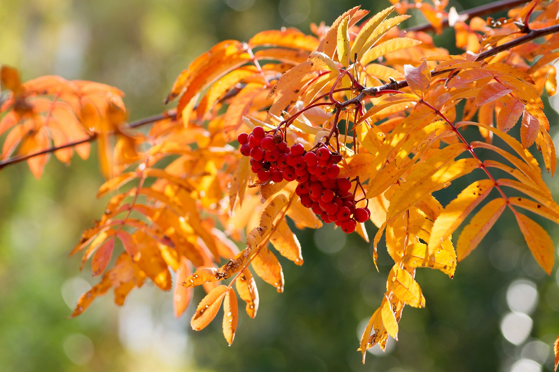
Do you know how wide the yellow leaf at (428,183) is (mm)?
Answer: Approx. 16 millimetres.
depth from camera for the yellow-orange leaflet at (458,212)
Report lengths in mm.
Answer: Approx. 339 millimetres.
How far into the scene is the yellow leaf at (428,183), counting from the camera (mm)?
Answer: Approx. 350 millimetres.
